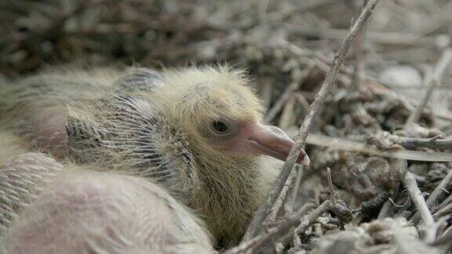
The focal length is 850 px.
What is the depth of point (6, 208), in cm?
28.4
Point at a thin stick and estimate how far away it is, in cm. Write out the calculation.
Position in the image: (421, 207)
Edge pixels: (407, 172), (434, 240)
Size in pixels = sqrt((434 - 407)**2 + (240 - 172)**2) = 73 px
Actual size ~ 2.5 cm
Distance = focal length * actual size / size in pixels = 850 * 2.5 / 73 = 29.1 cm
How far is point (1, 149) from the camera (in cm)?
32.3
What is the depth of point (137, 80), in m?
0.34
